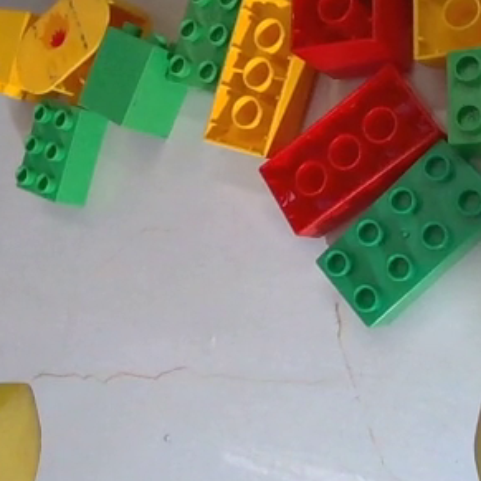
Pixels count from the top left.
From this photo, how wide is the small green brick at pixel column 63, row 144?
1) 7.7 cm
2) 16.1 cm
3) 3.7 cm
3) 3.7 cm
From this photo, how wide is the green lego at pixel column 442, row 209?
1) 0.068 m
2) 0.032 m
2) 0.032 m
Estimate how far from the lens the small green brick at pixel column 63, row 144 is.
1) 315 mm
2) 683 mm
1) 315 mm
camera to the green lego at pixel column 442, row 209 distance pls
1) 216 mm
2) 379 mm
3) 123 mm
1) 216 mm
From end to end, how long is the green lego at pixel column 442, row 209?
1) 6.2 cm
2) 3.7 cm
1) 6.2 cm
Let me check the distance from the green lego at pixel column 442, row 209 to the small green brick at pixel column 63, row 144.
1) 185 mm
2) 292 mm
1) 185 mm
